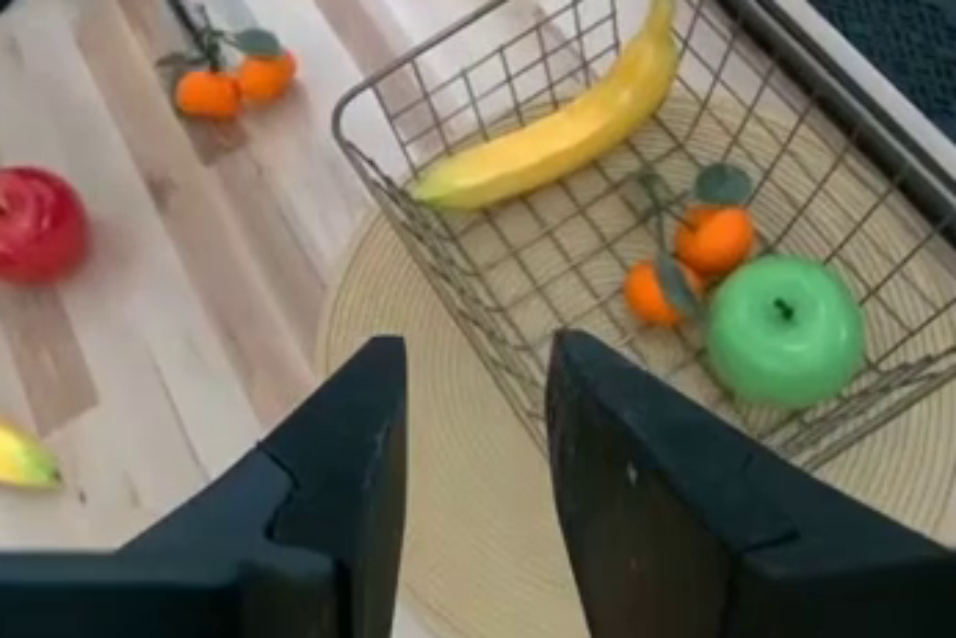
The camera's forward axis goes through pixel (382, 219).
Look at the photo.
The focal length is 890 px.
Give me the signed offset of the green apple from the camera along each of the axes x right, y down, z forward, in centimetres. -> (20.3, 4.7, 45.0)
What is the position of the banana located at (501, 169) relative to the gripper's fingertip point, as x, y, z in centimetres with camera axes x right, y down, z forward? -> (6.2, -5.0, 43.9)
